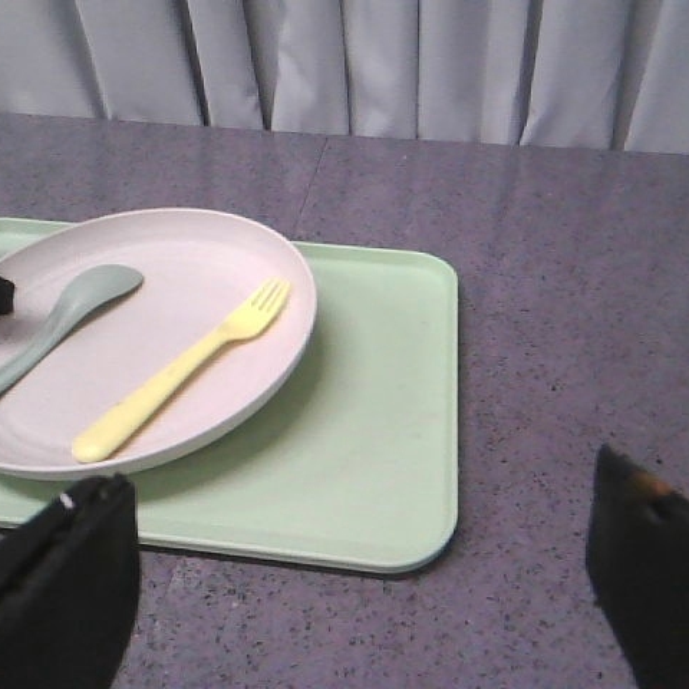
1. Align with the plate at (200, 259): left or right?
Left
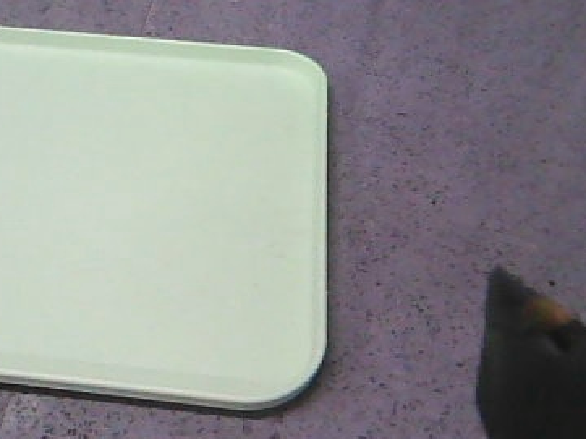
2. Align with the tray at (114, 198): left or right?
Left
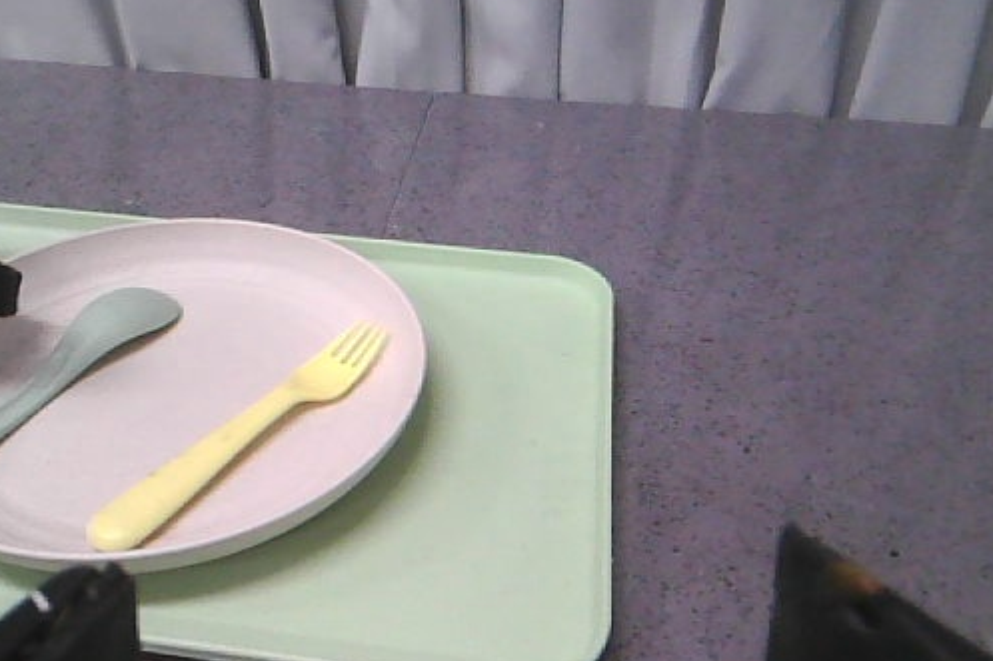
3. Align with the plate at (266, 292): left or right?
Left
